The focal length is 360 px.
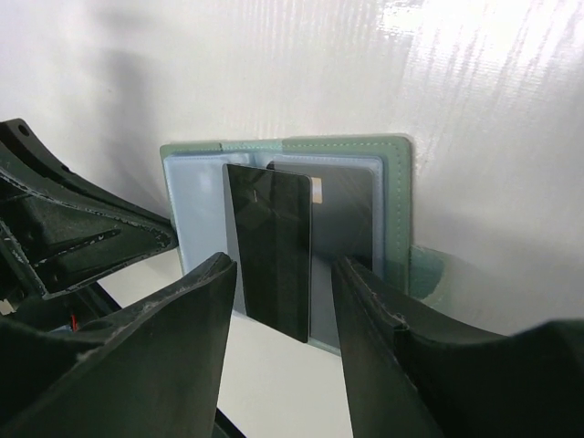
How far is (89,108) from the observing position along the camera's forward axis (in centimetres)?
27.2

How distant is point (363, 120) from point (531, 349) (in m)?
0.116

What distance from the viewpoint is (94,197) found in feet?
0.686

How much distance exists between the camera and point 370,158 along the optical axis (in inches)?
5.41

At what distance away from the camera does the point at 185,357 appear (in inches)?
3.13

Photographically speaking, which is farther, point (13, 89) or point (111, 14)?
point (13, 89)

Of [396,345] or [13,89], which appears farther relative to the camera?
[13,89]

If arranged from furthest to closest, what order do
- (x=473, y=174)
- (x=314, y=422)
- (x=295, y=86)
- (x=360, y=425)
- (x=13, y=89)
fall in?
(x=13, y=89)
(x=314, y=422)
(x=295, y=86)
(x=473, y=174)
(x=360, y=425)

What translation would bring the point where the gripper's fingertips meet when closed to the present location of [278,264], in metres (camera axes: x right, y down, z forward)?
(-0.005, 0.004, 0.030)

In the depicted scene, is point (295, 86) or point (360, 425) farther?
point (295, 86)

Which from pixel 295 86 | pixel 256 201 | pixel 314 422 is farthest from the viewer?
pixel 314 422

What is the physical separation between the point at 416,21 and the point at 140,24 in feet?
0.543

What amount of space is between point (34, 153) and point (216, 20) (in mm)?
132

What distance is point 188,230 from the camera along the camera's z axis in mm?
215

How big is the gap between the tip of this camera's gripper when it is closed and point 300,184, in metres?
0.035

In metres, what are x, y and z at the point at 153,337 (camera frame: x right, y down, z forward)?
(-0.026, 0.022, 0.065)

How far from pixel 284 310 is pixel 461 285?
0.297 ft

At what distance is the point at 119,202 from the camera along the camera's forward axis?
0.219 meters

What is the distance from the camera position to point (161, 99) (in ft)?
0.701

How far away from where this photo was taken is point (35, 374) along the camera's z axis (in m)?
0.037

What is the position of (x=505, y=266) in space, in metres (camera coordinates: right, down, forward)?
(0.073, 0.016, 0.122)

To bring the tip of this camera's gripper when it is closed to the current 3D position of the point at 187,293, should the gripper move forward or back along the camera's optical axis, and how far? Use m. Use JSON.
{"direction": "back", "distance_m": 0.056}

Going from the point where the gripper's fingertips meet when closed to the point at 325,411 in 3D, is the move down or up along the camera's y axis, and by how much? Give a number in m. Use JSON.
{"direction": "down", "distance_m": 0.090}

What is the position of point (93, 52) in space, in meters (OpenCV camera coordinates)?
(-0.141, -0.118, 0.246)

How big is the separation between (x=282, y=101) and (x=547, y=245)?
0.115 m

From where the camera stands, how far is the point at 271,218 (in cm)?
17.2

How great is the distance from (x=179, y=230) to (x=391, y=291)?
15.9 centimetres
